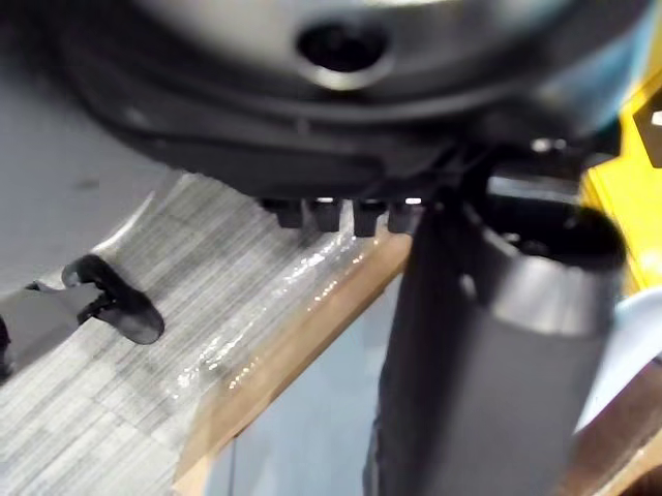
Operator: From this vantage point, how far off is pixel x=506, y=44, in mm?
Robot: 41 millimetres
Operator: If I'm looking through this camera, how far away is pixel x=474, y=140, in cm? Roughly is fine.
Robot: 5 centimetres
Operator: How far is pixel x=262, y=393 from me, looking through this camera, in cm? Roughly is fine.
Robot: 51 centimetres
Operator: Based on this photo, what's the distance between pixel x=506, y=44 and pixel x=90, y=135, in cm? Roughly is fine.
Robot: 12 centimetres
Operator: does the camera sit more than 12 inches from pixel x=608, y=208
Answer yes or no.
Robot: Yes
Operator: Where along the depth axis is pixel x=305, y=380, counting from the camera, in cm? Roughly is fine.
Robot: 44 centimetres
